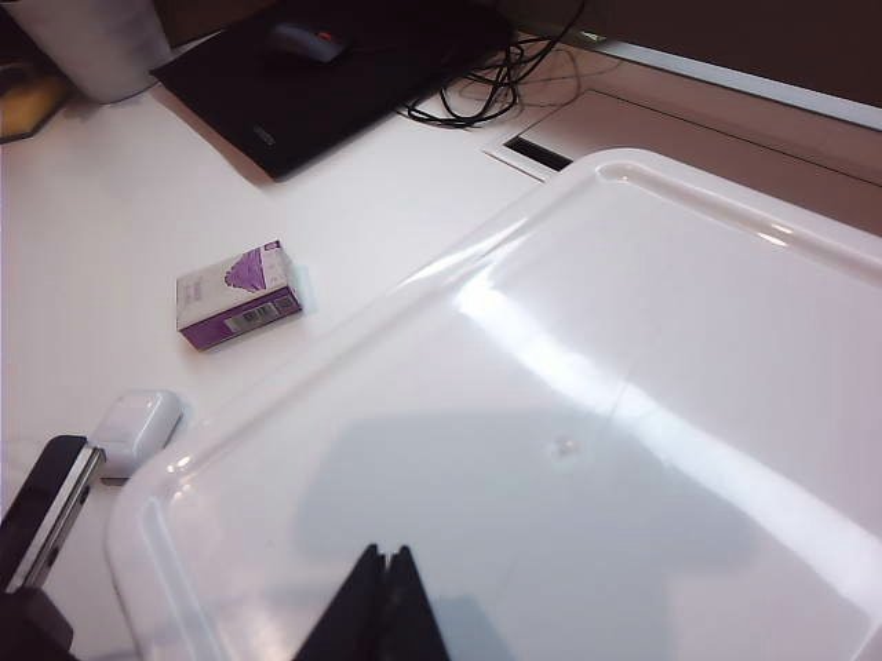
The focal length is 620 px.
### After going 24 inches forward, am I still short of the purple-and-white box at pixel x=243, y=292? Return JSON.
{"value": false}

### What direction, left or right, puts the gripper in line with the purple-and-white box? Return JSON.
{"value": "left"}

